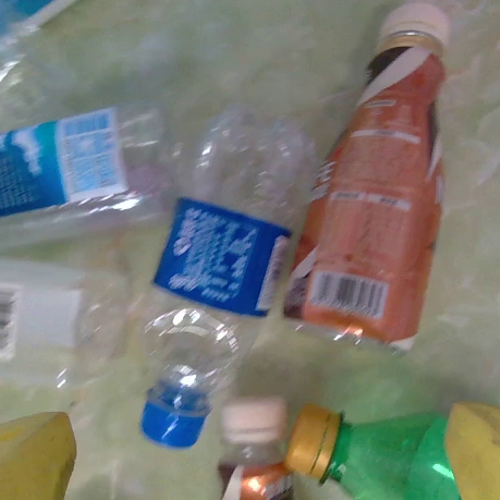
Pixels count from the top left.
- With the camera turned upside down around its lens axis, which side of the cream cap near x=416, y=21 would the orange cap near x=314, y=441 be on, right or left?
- right
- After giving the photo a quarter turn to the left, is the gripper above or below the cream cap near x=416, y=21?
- below
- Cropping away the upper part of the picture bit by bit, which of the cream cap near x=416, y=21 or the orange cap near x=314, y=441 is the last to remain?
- the orange cap
